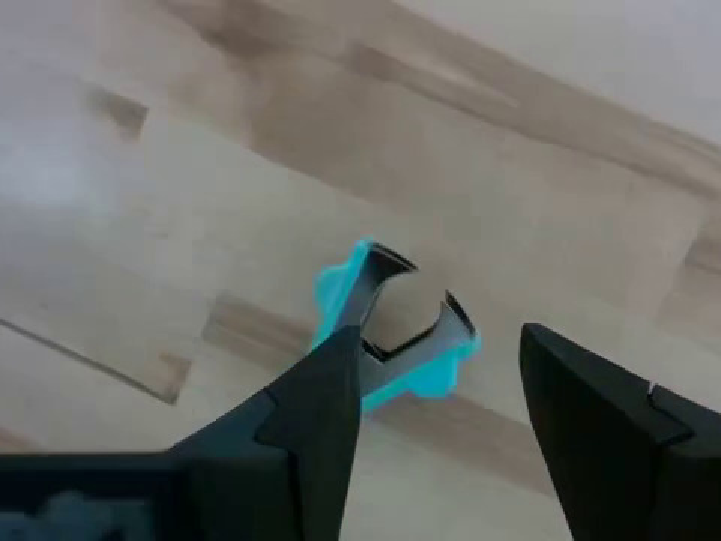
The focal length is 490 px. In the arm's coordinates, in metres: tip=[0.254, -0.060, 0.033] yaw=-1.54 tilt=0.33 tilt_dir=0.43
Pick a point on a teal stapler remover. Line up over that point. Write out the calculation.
Teal stapler remover: pixel (419, 355)
Going straight down, the gripper lands at: (457, 331)
Error right in the image ≈ -0.010 m
Error up in the image ≈ -0.007 m
Image right, in the arm's axes = (cos(yaw), sin(yaw)) = (cos(-1.54), sin(-1.54)) = (0.031, -1.000)
Image up, in the arm's axes = (-sin(yaw), cos(yaw)) = (1.000, 0.031)
Move = error right · image right + error up · image up = -0.010 · (0.031, -1.000) + (-0.007) · (1.000, 0.031) = (-0.007, 0.010) m
Target = tip + move = (0.254, -0.060) + (-0.007, 0.010) = (0.247, -0.050) m
Distance to move = √((-0.007)² + 0.010²) = 0.012 m
Lined up to begin with (within 0.02 m)? 0.012 < 0.02, so yes
